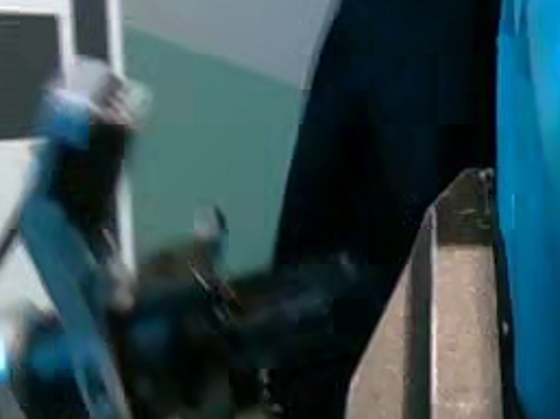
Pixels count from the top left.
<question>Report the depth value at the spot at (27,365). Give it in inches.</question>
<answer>14.4</answer>
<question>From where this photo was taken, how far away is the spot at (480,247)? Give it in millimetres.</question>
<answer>82</answer>
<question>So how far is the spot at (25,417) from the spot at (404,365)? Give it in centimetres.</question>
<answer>31.1</answer>
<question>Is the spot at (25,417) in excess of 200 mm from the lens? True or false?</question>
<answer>true</answer>
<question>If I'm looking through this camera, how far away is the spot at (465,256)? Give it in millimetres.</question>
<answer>81</answer>
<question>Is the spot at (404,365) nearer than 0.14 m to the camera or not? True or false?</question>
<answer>true</answer>
